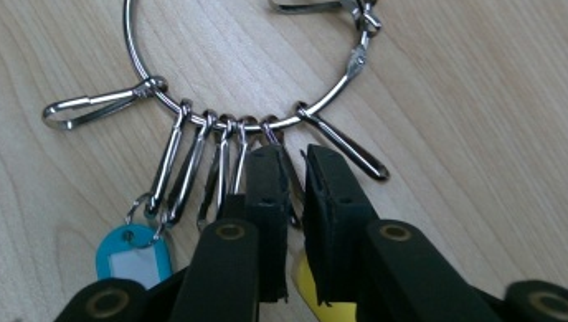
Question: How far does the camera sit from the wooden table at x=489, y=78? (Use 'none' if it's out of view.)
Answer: 5.3 inches

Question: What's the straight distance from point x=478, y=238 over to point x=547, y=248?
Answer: 1.0 inches

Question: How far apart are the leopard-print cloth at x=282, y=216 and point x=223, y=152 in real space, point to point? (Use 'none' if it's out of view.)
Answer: none

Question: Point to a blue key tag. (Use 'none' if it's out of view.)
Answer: x=132, y=258

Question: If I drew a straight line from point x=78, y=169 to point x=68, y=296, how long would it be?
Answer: 1.5 inches

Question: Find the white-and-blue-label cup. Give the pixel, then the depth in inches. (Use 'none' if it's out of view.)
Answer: none

